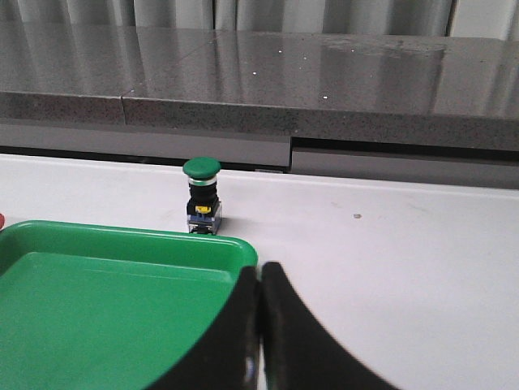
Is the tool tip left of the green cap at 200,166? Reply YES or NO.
NO
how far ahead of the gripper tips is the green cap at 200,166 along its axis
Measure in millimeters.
282 mm ahead.
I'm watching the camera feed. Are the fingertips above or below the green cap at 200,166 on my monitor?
In the image, the fingertips are below the green cap at 200,166.
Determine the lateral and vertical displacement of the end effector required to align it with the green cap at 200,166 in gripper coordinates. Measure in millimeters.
Move the gripper 62 mm left and 52 mm down.
